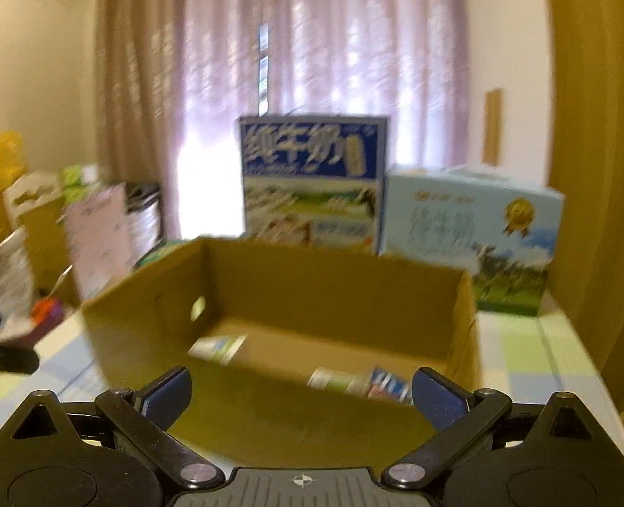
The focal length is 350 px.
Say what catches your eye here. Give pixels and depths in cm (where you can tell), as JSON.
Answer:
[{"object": "small white packet", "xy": [335, 381]}, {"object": "open brown cardboard box", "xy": [284, 413], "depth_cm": 21.3}]

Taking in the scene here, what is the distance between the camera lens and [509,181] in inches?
19.03

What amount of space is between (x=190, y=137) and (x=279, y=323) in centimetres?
132.7

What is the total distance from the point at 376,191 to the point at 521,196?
0.212 meters

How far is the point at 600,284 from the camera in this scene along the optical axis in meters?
0.563

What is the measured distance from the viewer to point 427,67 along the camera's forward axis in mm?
1200

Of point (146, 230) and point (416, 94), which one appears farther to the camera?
point (146, 230)

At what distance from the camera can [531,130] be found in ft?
1.976

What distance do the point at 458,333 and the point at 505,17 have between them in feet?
2.791

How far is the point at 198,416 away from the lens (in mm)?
252

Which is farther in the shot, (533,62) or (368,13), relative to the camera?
(368,13)

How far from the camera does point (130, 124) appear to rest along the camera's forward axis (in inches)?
62.87

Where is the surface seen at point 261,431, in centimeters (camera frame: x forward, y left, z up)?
(23.0, 3.6, -12.8)

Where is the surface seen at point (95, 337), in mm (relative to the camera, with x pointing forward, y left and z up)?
(272, 196, -73)

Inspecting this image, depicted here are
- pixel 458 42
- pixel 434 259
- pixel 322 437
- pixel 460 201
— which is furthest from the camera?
pixel 458 42

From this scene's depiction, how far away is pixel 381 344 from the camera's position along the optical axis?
41.6cm

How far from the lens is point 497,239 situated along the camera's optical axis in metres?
0.465

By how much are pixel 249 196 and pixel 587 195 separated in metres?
0.622
